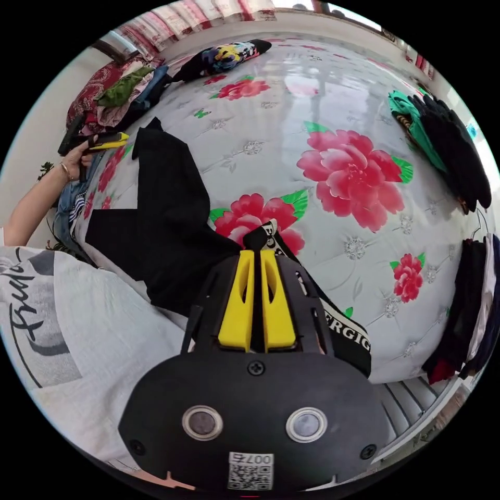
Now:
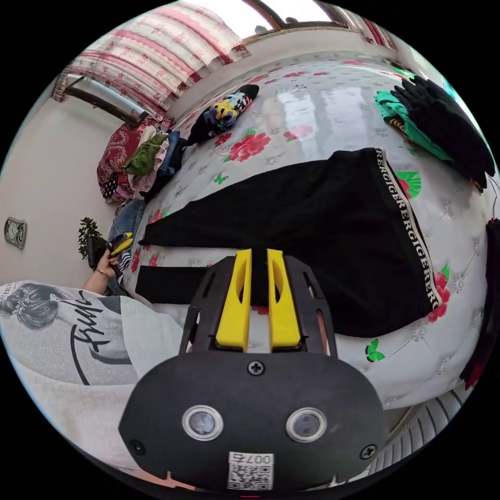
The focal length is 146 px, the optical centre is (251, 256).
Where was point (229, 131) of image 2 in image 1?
[224, 73]
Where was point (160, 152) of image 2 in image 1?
[141, 84]
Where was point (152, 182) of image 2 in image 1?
[122, 116]
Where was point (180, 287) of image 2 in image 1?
[133, 229]
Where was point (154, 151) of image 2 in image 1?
[134, 82]
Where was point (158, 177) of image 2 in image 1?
[130, 111]
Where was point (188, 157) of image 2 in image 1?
[170, 92]
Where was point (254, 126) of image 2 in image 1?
[253, 74]
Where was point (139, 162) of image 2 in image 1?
[114, 92]
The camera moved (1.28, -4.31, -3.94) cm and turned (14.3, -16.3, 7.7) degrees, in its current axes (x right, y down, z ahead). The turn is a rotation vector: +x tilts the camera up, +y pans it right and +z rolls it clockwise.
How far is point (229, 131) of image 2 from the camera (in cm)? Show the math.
Same point in image 1: (224, 73)
Lens distortion: too large to triangulate
Depth: about 53.8 cm
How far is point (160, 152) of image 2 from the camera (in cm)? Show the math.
Same point in image 1: (141, 84)
Lens distortion: too large to triangulate
Depth: about 56.1 cm
